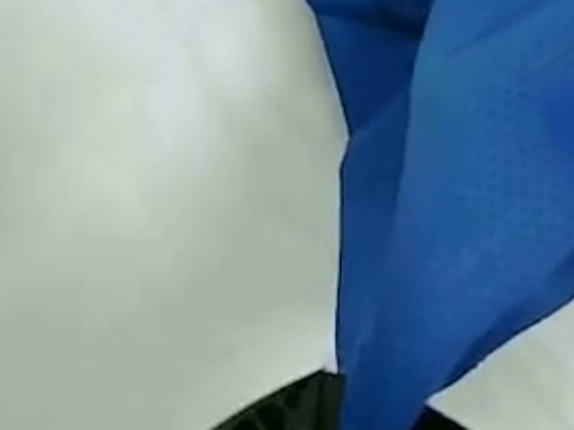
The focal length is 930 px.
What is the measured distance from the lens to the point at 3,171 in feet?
0.676

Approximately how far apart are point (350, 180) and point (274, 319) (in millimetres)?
38

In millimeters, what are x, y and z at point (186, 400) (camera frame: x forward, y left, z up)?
(206, 22, -41)

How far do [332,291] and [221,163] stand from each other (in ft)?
0.110

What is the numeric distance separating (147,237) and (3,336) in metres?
0.046

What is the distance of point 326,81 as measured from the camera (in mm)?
175

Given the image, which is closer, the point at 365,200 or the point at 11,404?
the point at 365,200

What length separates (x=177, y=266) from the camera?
19.8cm

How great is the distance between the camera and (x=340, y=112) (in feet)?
0.577

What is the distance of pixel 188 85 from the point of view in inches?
7.32

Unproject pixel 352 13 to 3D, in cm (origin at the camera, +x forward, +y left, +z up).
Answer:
(16.4, -1.2, 3.5)

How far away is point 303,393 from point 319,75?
0.070m

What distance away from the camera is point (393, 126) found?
0.541 ft

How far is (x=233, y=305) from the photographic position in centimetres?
19.6

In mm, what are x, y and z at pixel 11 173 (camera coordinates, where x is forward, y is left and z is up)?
(206, 57, 8)

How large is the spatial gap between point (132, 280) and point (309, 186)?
0.152ft

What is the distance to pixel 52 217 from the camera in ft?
0.673

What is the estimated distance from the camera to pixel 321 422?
0.124 metres
